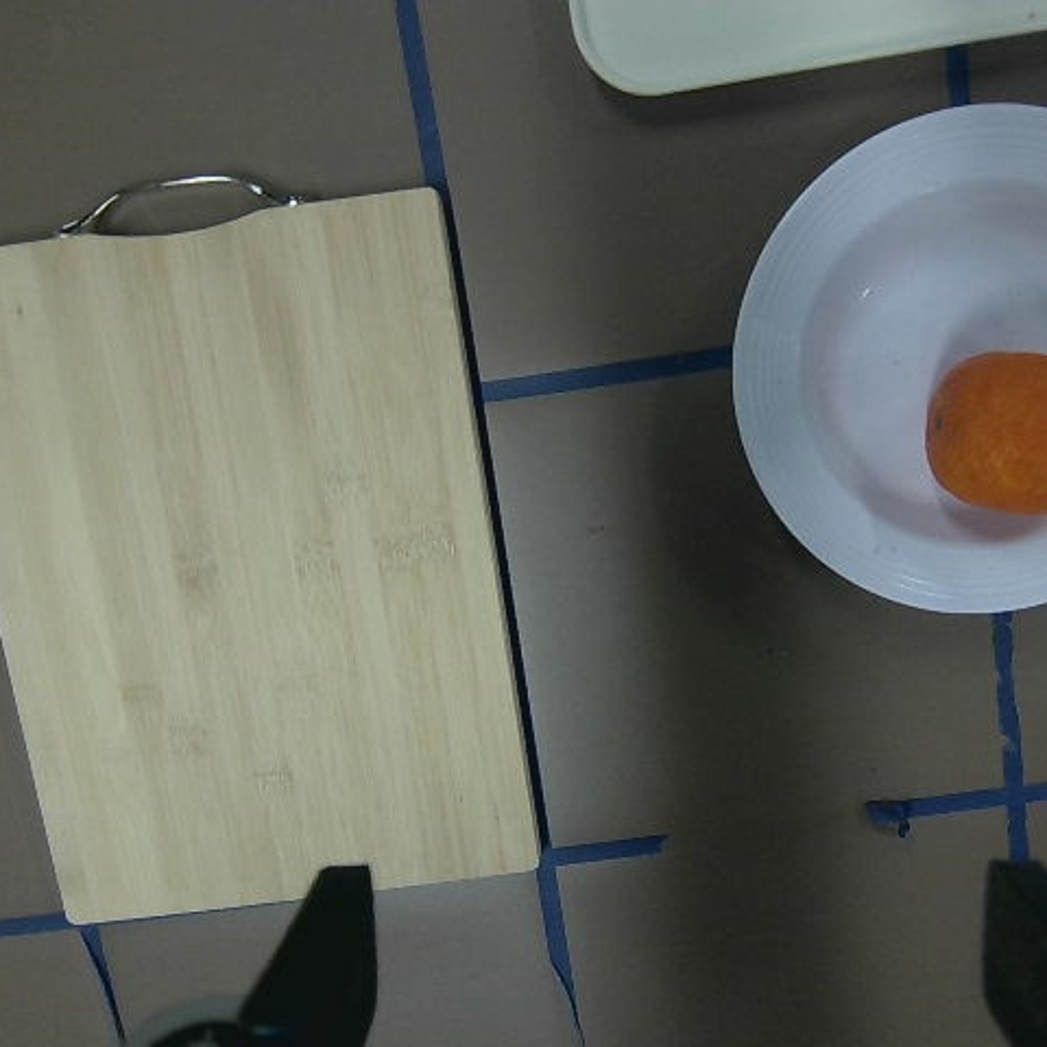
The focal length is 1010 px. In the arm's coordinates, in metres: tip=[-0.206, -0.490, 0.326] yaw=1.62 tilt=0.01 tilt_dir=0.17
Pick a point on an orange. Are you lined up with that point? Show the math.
Orange: pixel (1019, 424)
Spot straight below the gripper: (622, 563)
Offset right in the image ≈ 0.162 m
Offset up in the image ≈ 0.065 m
Image right, in the arm's axes = (cos(yaw), sin(yaw)) = (cos(1.62), sin(1.62)) = (-0.049, 0.999)
Image up, in the arm's axes = (-sin(yaw), cos(yaw)) = (-0.999, -0.049)
Move = offset right × image right + offset up × image up = 0.162 × (-0.049, 0.999) + 0.065 × (-0.999, -0.049) = (-0.073, 0.159) m
Target = tip + move = (-0.206, -0.490) + (-0.073, 0.159) = (-0.279, -0.331) m
Distance to move = √((-0.073)² + 0.159²) = 0.175 m
Lined up (within 0.02 m)? 0.175 ≥ 0.02, so no
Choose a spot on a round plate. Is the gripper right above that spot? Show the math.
Round plate: pixel (982, 227)
Spot straight below the gripper: (622, 563)
Offset right in the image ≈ 0.165 m
Offset up in the image ≈ 0.152 m
Image right, in the arm's axes = (cos(yaw), sin(yaw)) = (cos(1.62), sin(1.62)) = (-0.049, 0.999)
Image up, in the arm's axes = (-sin(yaw), cos(yaw)) = (-0.999, -0.049)
Move = offset right × image right + offset up × image up = 0.165 × (-0.049, 0.999) + 0.152 × (-0.999, -0.049) = (-0.160, 0.157) m
Target = tip + move = (-0.206, -0.490) + (-0.160, 0.157) = (-0.366, -0.333) m
Distance to move = √((-0.160)² + 0.157²) = 0.224 m
Lined up (within 0.02 m)? 0.224 ≥ 0.02, so no
